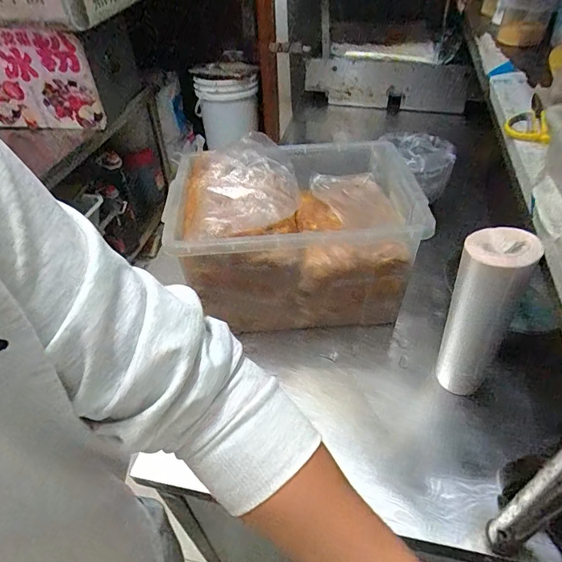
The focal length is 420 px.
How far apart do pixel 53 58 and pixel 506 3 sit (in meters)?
1.366

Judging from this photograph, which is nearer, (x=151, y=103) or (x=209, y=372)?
(x=209, y=372)

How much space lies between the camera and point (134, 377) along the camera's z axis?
0.245m

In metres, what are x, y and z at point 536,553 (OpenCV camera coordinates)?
(0.333, 0.355, 0.543)

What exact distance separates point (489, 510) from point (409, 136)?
782mm

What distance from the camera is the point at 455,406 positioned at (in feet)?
2.260

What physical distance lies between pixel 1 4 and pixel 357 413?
4.929ft

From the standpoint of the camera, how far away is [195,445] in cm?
28.9

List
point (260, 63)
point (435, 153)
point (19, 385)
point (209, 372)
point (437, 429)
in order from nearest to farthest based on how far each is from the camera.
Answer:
1. point (19, 385)
2. point (209, 372)
3. point (437, 429)
4. point (435, 153)
5. point (260, 63)

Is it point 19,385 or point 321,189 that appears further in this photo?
point 321,189

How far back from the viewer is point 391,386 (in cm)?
71.7

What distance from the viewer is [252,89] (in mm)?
2045

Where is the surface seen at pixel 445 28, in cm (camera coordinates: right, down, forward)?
(61.3, -93.8, 155.6)

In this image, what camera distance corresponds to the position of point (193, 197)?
2.325ft

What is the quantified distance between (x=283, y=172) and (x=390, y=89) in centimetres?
110.8

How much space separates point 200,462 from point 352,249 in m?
0.440

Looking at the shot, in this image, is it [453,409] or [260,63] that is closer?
[453,409]

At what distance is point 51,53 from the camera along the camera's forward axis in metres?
1.388

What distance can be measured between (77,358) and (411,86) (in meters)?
1.617

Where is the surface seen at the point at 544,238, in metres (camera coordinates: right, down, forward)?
(0.304, -0.049, 0.482)

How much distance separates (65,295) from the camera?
223mm

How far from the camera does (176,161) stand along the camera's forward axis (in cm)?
225.6

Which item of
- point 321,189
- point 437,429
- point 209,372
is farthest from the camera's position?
point 321,189
